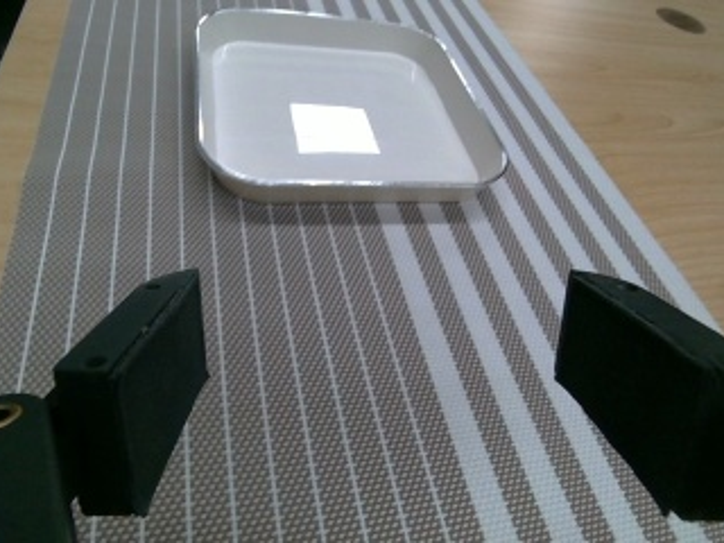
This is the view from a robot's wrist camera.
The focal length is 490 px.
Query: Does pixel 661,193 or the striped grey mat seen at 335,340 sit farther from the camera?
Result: pixel 661,193
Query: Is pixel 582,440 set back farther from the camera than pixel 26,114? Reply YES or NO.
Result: NO
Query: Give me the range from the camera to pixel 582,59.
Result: ~15.2 inches
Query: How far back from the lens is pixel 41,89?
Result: ~9.3 inches
